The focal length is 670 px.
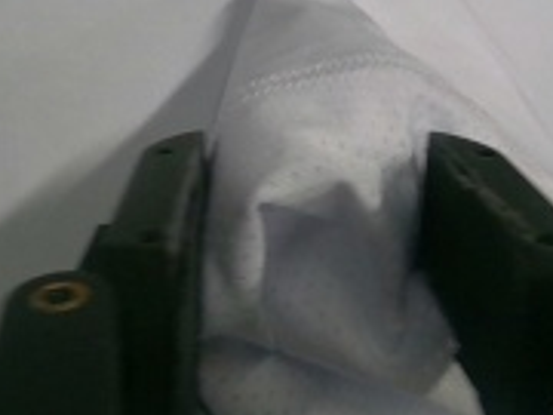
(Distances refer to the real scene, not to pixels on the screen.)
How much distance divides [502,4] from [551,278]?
0.149 meters

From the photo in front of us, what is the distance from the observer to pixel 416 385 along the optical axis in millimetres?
93

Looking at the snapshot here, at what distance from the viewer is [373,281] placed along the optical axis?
87 millimetres

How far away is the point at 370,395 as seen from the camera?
3.89 inches

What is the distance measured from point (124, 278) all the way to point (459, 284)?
4.1cm

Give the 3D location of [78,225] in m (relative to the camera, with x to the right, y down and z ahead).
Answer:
(-0.032, 0.003, 0.107)

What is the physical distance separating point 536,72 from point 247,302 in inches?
5.66

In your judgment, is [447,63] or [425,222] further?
[447,63]

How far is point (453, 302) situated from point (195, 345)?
33mm

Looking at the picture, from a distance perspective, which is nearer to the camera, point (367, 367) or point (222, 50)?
point (367, 367)

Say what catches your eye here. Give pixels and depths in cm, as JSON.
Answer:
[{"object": "garment", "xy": [330, 238], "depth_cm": 8.3}]

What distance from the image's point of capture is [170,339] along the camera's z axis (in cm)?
7.2

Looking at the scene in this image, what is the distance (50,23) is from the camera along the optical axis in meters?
0.120

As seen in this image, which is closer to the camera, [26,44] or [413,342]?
[413,342]

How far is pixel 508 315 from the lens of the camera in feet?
0.245

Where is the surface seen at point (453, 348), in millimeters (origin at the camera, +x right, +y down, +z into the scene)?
(23, 18, 91)

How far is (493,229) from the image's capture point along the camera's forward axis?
78 mm

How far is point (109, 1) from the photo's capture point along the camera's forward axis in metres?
0.129
